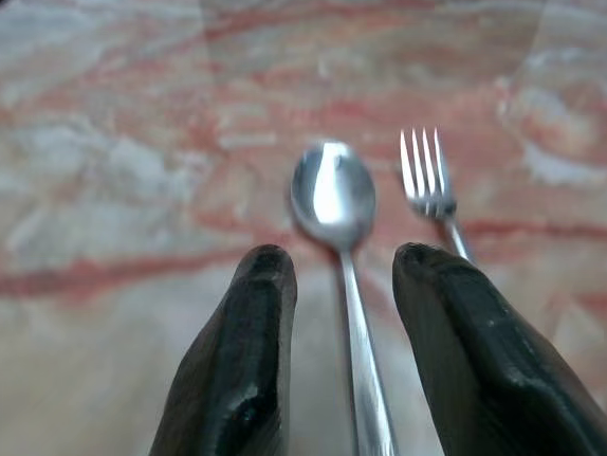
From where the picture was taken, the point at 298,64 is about 29.3 centimeters away.
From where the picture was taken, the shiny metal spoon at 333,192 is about 16.9 centimeters away.
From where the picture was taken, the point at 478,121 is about 23.5 centimeters away.
